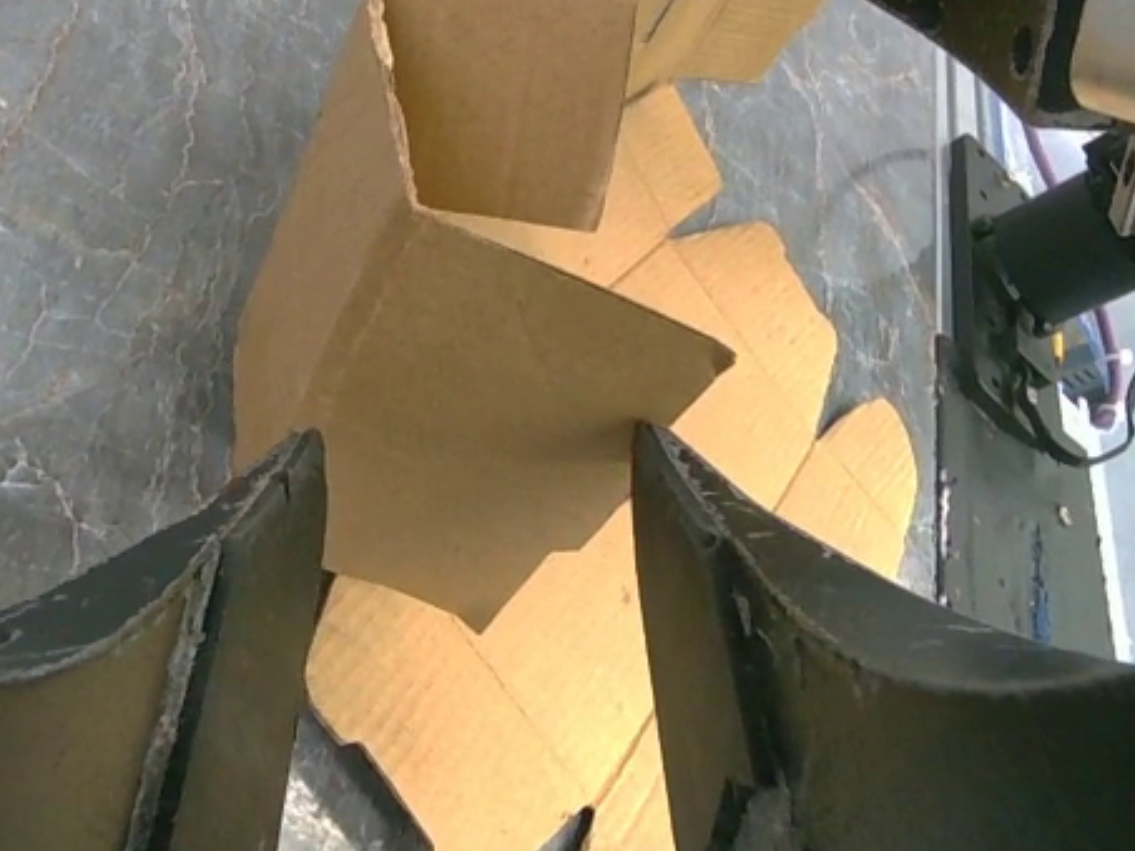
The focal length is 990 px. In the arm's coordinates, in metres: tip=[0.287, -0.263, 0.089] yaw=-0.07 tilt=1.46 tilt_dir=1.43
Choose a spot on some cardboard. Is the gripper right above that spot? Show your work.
Cardboard: at (433, 325)
Going straight down, the gripper lands at: (396, 507)
Error right in the image: about -0.014 m (measured in the arm's xy plane; from this camera angle, the point appears right of the landing spot)
Error up in the image: about 0.012 m
Image right, in the arm's axes = (cos(yaw), sin(yaw)) = (cos(-0.07), sin(-0.07)) = (0.998, -0.070)
Image up, in the arm's axes = (-sin(yaw), cos(yaw)) = (0.070, 0.998)
Move = error right * image right + error up * image up = -0.014 * (0.998, -0.070) + 0.012 * (0.070, 0.998) = (-0.013, 0.013) m
Goal = tip + move = (0.287, -0.263) + (-0.013, 0.013) = (0.274, -0.250) m
Distance to move = sqrt((-0.013)^2 + 0.013^2) = 0.018 m
Lined up (within 0.02 m)? 0.018 < 0.02, so yes
